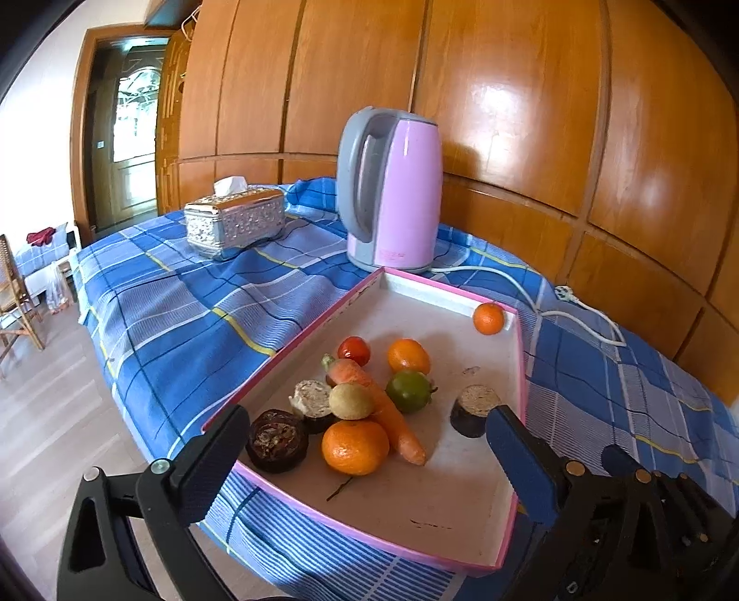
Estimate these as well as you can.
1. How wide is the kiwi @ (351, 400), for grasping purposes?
Probably around 2.7 centimetres.
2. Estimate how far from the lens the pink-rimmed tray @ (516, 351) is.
The depth is 26.3 centimetres.
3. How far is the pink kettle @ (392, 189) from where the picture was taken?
Its depth is about 35.1 centimetres.
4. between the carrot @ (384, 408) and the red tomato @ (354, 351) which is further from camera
The more distant is the red tomato.
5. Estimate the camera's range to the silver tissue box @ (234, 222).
41.5 centimetres, roughly.
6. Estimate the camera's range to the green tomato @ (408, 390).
Close to 20.0 centimetres.
